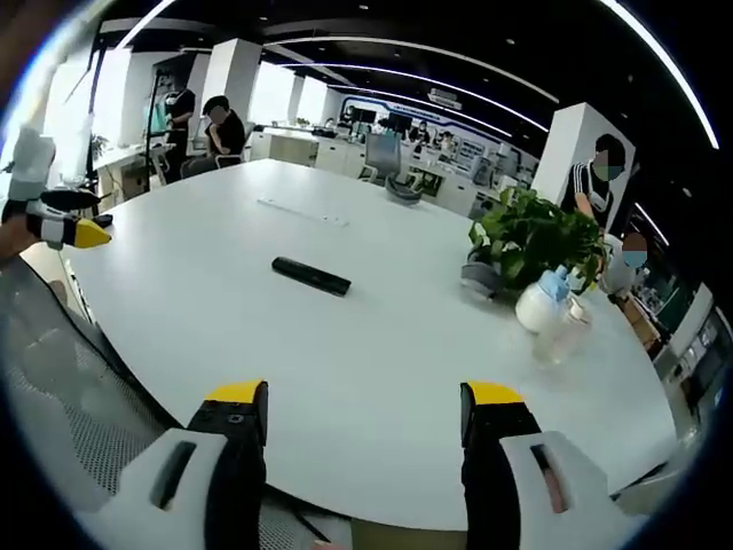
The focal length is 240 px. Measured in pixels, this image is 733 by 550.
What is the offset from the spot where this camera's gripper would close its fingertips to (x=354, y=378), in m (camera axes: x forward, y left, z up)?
(0.163, 0.024, -0.077)

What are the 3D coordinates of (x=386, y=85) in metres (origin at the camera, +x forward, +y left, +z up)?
(4.502, -0.538, 4.611)

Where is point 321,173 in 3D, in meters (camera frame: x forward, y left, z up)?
(1.128, 0.217, 0.514)

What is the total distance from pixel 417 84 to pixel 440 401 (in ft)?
19.980

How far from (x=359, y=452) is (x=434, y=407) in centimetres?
11.9

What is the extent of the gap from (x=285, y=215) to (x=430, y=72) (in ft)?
16.580

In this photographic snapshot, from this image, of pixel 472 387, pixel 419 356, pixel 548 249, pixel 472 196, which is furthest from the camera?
pixel 472 196

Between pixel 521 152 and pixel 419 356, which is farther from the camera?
pixel 521 152

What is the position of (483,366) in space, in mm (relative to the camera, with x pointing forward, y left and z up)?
(347, -199, -151)

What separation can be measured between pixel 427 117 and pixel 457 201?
3.667 metres

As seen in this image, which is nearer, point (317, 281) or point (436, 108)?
point (317, 281)

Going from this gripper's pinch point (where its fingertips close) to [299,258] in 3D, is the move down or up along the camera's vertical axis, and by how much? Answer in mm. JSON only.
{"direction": "up", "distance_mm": 91}

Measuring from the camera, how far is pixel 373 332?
0.366 meters

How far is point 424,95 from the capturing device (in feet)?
14.477

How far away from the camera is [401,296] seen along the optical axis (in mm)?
456

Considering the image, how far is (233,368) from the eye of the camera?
254mm

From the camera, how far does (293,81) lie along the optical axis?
396.0 cm

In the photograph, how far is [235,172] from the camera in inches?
36.61

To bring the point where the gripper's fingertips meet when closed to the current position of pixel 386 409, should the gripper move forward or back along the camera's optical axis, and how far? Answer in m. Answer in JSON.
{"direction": "forward", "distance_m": 0.135}

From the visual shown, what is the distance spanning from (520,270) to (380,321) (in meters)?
0.323

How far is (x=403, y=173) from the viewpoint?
2455 mm

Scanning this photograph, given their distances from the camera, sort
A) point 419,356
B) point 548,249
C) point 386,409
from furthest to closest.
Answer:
point 548,249 > point 419,356 > point 386,409

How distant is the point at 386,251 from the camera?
0.590m

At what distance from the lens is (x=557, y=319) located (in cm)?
35.0

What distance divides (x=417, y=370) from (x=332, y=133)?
3.702 m

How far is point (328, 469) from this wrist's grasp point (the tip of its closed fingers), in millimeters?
162

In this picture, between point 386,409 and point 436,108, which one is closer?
point 386,409
